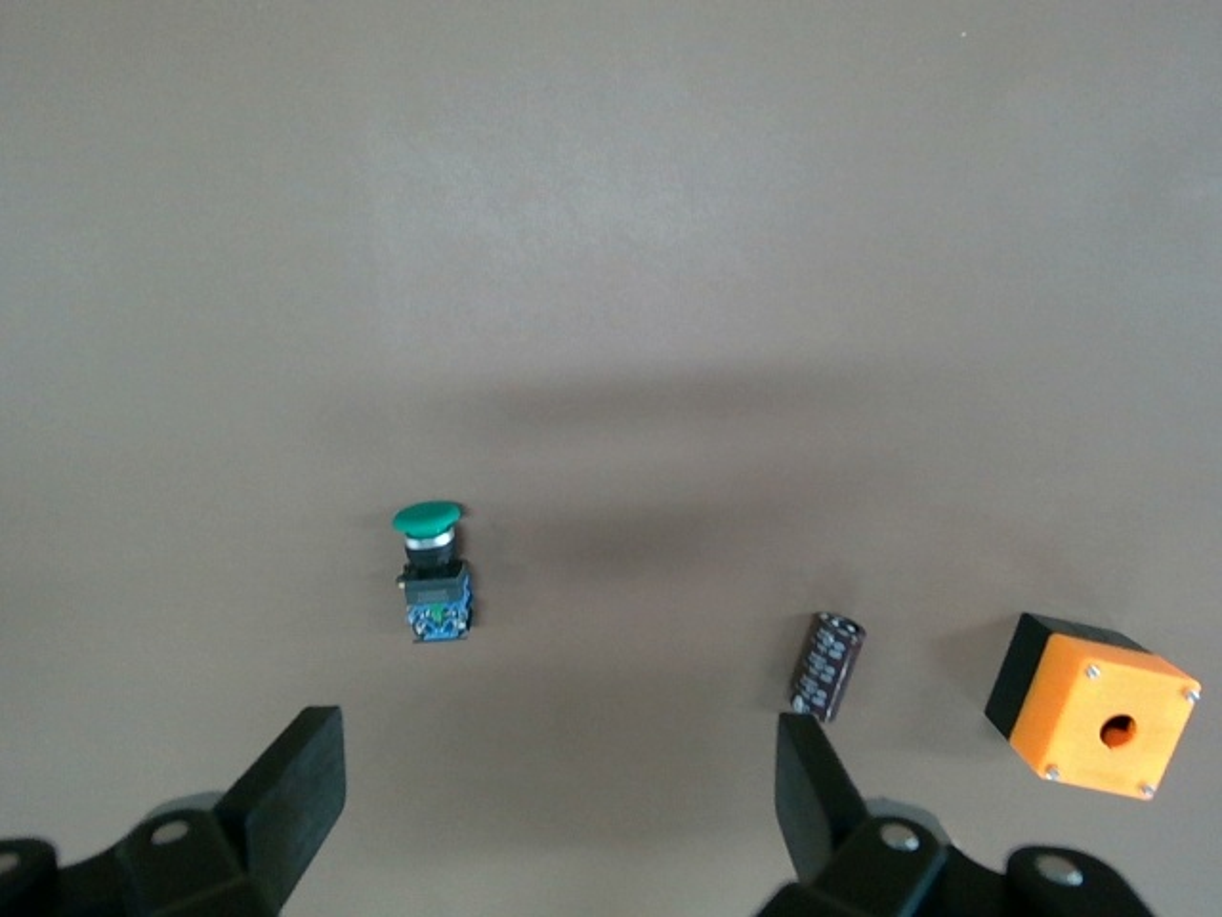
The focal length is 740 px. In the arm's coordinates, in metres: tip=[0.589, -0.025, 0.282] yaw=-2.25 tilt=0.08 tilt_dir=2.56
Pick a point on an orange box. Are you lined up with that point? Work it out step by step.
Orange box: pixel (1093, 707)
Going straight down, the gripper lands at: (588, 471)
Error right in the picture ≈ 0.284 m
Error up in the picture ≈ -0.131 m
Picture right, in the arm's axes = (cos(yaw), sin(yaw)) = (cos(-2.25), sin(-2.25)) = (-0.628, -0.778)
Picture up, in the arm's axes = (-sin(yaw), cos(yaw)) = (0.778, -0.628)
Move = error right * picture right + error up * picture up = 0.284 * (-0.628, -0.778) + (-0.131) * (0.778, -0.628) = (-0.280, -0.139) m
Goal = tip + move = (0.589, -0.025) + (-0.280, -0.139) = (0.309, -0.164) m
Length of the move = sqrt((-0.280)^2 + (-0.139)^2) = 0.313 m
Lined up (within 0.02 m)? 0.313 >= 0.02, so no
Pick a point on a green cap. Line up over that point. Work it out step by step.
Green cap: pixel (426, 520)
Going straight down, the gripper lands at: (588, 471)
Error right in the picture ≈ -0.092 m
Error up in the picture ≈ -0.021 m
Picture right, in the arm's axes = (cos(yaw), sin(yaw)) = (cos(-2.25), sin(-2.25)) = (-0.628, -0.778)
Picture up, in the arm's axes = (-sin(yaw), cos(yaw)) = (0.778, -0.628)
Move = error right * picture right + error up * picture up = -0.092 * (-0.628, -0.778) + (-0.021) * (0.778, -0.628) = (0.041, 0.085) m
Goal = tip + move = (0.589, -0.025) + (0.041, 0.085) = (0.630, 0.060) m
Length of the move = sqrt(0.041^2 + 0.085^2) = 0.094 m
Lined up before the move (within 0.02 m)? 0.094 >= 0.02, so no
